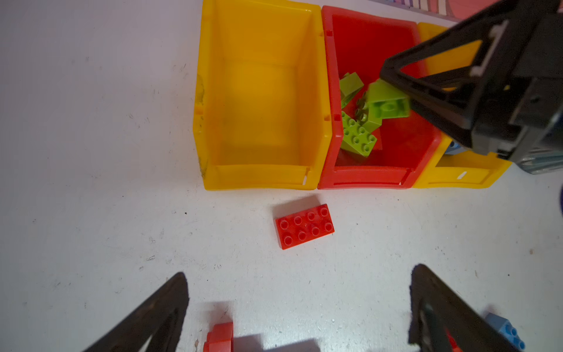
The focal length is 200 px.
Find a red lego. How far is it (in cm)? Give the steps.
Position in the image: (305, 225)
Endpoints: (278, 235), (331, 218)
Apparent size = sqrt((331 - 278)^2 + (235 - 218)^2) = 56 px
True size ≈ 6.4 cm
Depth = focal length * true size / apparent size = 200 * 6.4 / 56 = 22.9 cm
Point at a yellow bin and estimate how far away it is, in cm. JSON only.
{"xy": [262, 128], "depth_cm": 25.3}
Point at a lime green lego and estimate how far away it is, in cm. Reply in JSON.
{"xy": [358, 141], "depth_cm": 24.9}
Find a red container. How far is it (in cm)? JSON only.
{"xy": [364, 38], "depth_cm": 24.1}
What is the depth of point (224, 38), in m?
0.233
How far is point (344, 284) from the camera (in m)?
0.235
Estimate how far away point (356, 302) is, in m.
0.234
